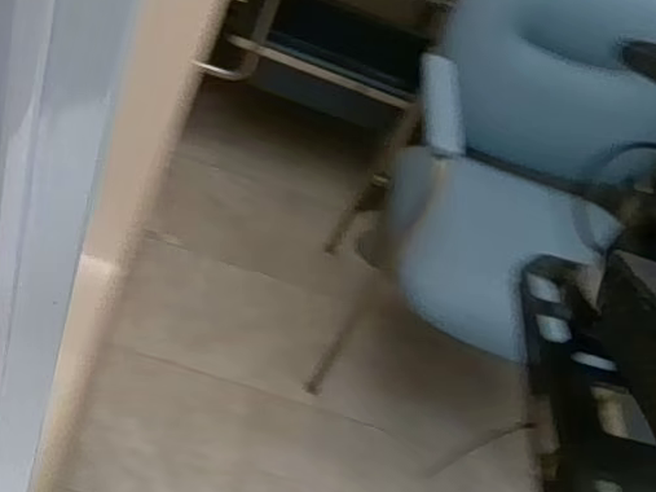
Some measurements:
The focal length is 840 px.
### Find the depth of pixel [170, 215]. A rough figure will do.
1.9 m

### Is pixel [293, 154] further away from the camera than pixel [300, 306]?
Yes

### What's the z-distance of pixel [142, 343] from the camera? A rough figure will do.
1.6 m

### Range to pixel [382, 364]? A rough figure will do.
1.9 m

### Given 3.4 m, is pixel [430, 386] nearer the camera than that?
Yes

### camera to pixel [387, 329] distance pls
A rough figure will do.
2.0 m

